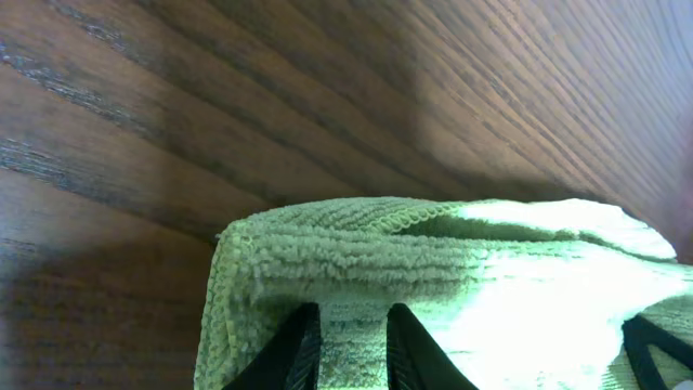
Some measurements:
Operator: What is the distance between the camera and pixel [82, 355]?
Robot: 0.071 metres
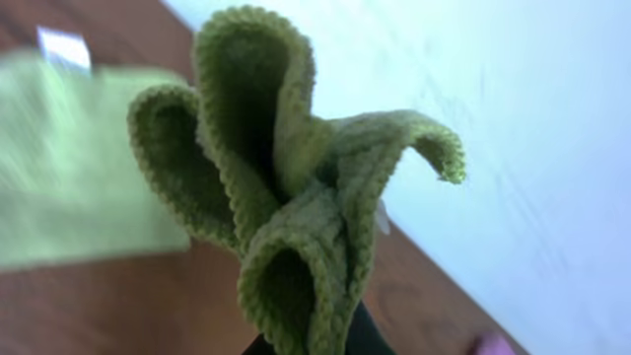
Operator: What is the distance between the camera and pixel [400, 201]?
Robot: 0.454 metres
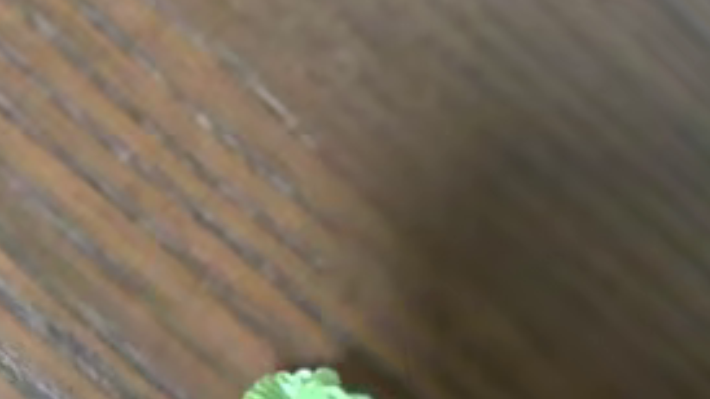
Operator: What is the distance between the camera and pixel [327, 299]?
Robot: 0.107 metres
